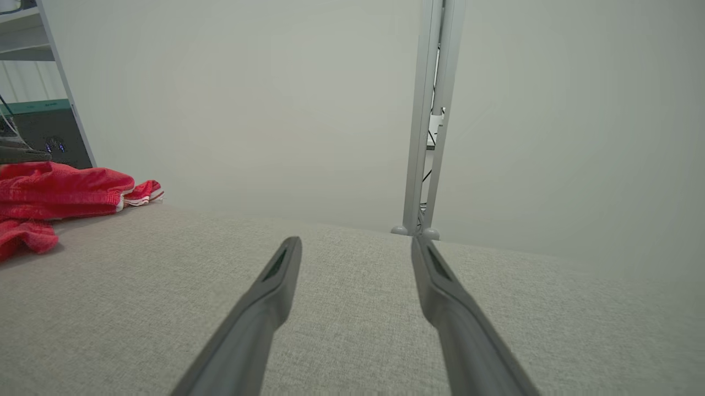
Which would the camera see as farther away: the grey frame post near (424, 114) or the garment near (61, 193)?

the grey frame post

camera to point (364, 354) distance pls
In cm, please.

17.3 cm

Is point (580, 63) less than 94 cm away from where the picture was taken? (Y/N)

Y

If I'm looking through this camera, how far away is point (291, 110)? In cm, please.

59.1 cm

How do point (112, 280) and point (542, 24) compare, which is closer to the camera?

point (112, 280)

